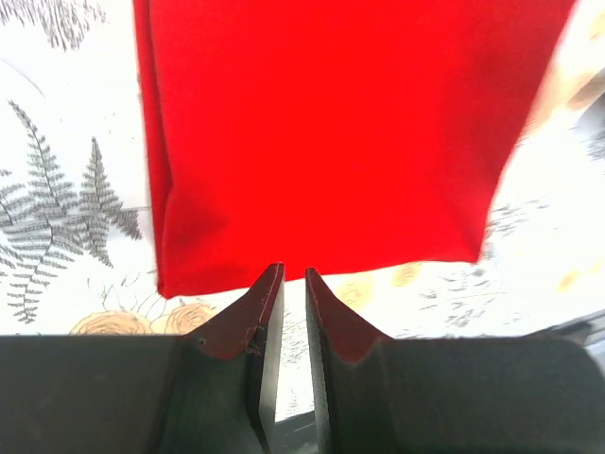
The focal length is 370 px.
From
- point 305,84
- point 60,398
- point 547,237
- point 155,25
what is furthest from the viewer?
point 547,237

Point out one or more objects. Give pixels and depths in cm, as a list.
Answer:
- bright red t-shirt (331, 123): 17.8 cm

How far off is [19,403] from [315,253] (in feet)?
0.611

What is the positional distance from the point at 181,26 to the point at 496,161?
0.199 meters

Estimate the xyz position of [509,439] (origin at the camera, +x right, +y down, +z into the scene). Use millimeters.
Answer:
(17, 16, 29)

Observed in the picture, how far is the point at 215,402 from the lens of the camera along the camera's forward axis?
52mm

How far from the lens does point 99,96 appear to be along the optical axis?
13.9cm

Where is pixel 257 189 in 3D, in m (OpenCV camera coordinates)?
(-0.018, -0.020, 0.180)

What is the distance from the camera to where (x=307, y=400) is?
11.13 inches

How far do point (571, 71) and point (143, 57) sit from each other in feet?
0.826

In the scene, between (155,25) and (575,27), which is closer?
(155,25)

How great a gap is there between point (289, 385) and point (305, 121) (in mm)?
186

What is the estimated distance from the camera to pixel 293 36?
5.97 inches

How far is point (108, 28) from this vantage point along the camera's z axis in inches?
5.14

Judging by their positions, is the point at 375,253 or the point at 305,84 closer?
the point at 305,84

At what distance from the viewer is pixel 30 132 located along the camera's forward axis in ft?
0.445

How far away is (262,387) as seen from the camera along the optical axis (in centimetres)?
8.2

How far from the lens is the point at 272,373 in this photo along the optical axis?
0.359 ft
